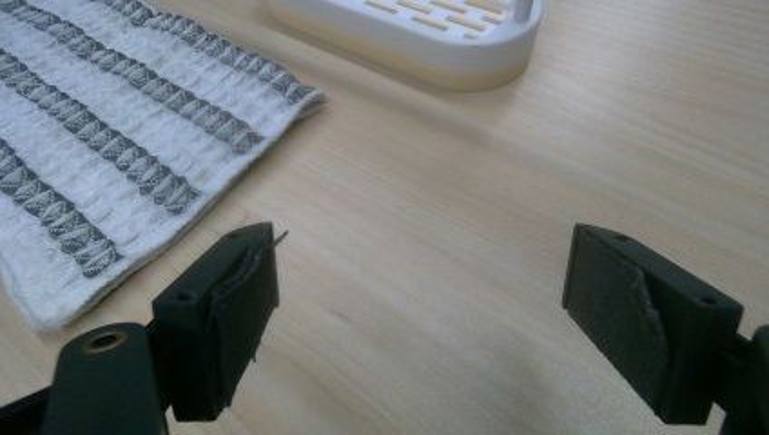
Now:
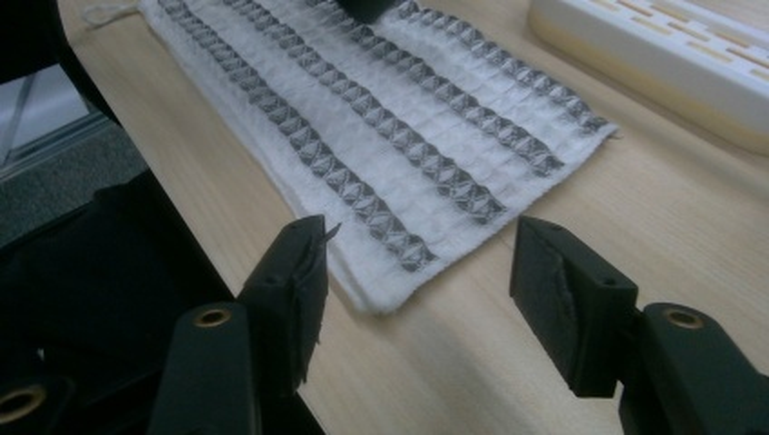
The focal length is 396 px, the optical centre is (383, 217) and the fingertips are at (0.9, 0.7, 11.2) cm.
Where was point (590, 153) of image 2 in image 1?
[289, 121]
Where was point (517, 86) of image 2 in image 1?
[234, 71]
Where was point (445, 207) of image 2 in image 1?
[144, 206]
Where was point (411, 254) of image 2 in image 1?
[98, 260]
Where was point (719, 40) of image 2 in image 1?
[440, 10]
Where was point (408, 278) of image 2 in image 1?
[88, 284]
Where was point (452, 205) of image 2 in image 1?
[150, 202]
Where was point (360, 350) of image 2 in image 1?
[30, 357]
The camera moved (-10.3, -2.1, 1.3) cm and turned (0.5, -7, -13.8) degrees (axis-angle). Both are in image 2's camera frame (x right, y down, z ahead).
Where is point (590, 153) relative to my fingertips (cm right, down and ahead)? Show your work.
Match in image 1: (289, 121)
Lens distortion: small
Corrected for the turn = (289, 121) rotated by (-0.5, 7, 13.8) degrees = (363, 113)
Shift in x = 363 − 590 = -227 px
Pixels from centre = 363 − 383 = -20 px
Depth = (focal length × move right − pixels from centre × move ahead) / shift = (396 × (-10.3) − (-20) × 1.3) / (-227) = (-4078.8 − (-26)) / (-227) = -4052.8 / (-227) = 17.9 cm
Right of the camera = (x − centre x) × depth / focal length = (590 − 383) × 17.9 / 396 = 9.4 cm
Down from the camera = (y − centre y) × depth / focal length = (153 − 217) × 17.9 / 396 = -2.9 cm
From the fingertips = (right, down, depth) − fingertips = (9.4, -2.9, 17.9) − (0.9, 0.7, 11.2) = (8.5, -3.6, 6.7) cm
Between the fingers? no
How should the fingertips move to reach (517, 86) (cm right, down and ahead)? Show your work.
Match in image 1: (234, 71)
Lens distortion: small
Corrected for the turn = (234, 71) rotated by (-0.5, 7, 13.8) degrees = (324, 55)
Shift in x = 324 − 517 = -193 px
Pixels from centre = 324 − 383 = -59 px
Depth = (focal length × move right − pixels from centre × move ahead) / shift = (396 × (-10.3) − (-59) × 1.3) / (-193) = (-4078.8 − (-76.7)) / (-193) = -4002.1 / (-193) = 20.7 cm
Right of the camera = (x − centre x) × depth / focal length = (517 − 383) × 20.7 / 396 = 7.0 cm
Down from the camera = (y − centre y) × depth / focal length = (86 − 217) × 20.7 / 396 = -6.8 cm
From the fingertips = (right, down, depth) − fingertips = (7.0, -6.8, 20.7) − (0.9, 0.7, 11.2) = (6.1, -7.5, 9.5) cm
Between the fingers? no
